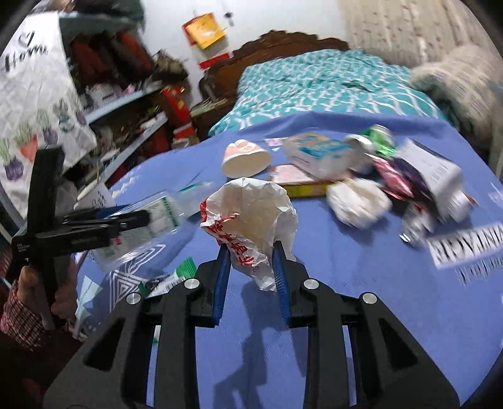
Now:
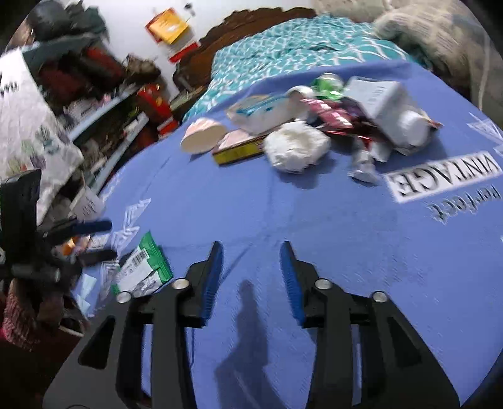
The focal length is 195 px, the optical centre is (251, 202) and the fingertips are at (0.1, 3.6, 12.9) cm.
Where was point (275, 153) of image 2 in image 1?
[342, 206]
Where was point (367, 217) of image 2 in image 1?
[414, 280]
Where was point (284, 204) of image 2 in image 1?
[346, 258]
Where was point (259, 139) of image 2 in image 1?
[321, 184]
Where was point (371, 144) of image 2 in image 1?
[422, 212]
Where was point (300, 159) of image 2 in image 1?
[368, 218]
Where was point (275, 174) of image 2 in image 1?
[335, 225]
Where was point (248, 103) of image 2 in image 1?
[309, 141]
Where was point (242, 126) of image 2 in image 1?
[298, 163]
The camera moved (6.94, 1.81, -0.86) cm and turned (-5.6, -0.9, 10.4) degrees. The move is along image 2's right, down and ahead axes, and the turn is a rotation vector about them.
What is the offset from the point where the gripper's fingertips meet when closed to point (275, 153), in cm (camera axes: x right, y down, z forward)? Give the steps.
In image 1: (342, 206)
Lens distortion: too large to triangulate
Depth by eye ≈ 18.0 cm
Right of the camera = (x − centre x) × depth ÷ focal length = (275 − 251) × 18.0 ÷ 195 = 2.2 cm
Down from the camera = (y − centre y) × depth ÷ focal length = (153 − 202) × 18.0 ÷ 195 = -4.5 cm
Offset = (right, down, depth) − fingertips = (2.2, -4.5, 18.0) − (0.1, 3.6, 12.9) = (2.1, -8.1, 5.1) cm
Between the fingers? no
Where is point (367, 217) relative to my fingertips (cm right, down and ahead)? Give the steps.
In image 1: (414, 280)
Lens distortion: too large to triangulate
Depth by eye ≈ 12.8 cm
Right of the camera ≈ 8.8 cm
Down from the camera ≈ 1.2 cm
Offset = (right, down, depth) − fingertips = (8.8, 1.2, 12.8) − (0.1, 3.6, 12.9) = (8.7, -2.4, -0.1) cm
Between the fingers? no
